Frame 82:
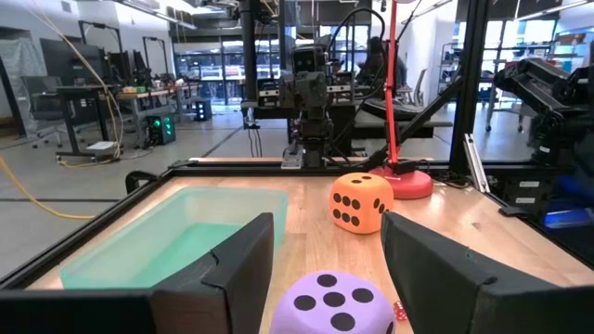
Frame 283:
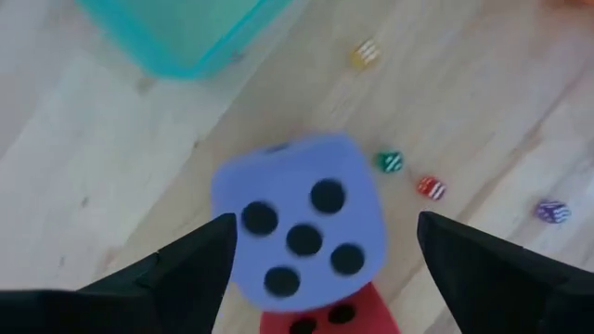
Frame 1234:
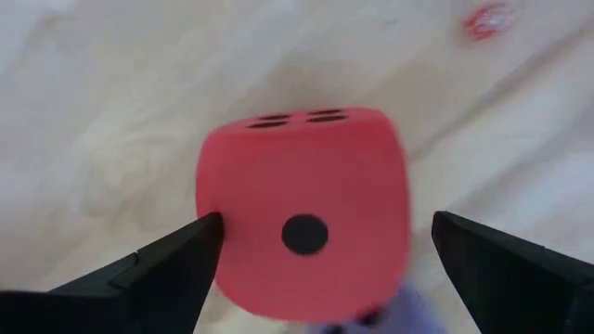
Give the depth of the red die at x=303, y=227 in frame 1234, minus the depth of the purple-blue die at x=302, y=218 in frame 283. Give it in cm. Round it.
-4 cm
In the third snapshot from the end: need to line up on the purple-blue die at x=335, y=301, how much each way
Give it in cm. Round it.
right by 2 cm and down by 12 cm
